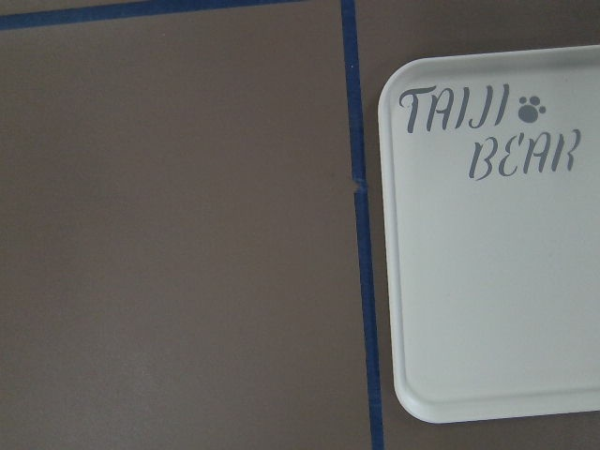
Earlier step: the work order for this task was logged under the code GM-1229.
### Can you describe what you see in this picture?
A white tray with gray "TAIJI BEAR" lettering and a paw print sits at the right on a brown surface marked with strips of blue tape.

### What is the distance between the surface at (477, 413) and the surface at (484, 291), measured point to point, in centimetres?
9.7 cm

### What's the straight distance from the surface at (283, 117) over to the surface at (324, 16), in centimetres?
7.5 cm

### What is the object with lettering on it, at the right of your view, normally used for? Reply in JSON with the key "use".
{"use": "holding or carrying items such as food"}

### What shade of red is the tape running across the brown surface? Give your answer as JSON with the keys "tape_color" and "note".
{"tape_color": "blue", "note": "The tape is not red; it is dark blue."}

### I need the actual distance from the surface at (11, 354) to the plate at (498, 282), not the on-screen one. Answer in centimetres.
37.9 cm

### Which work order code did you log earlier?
GM-1229

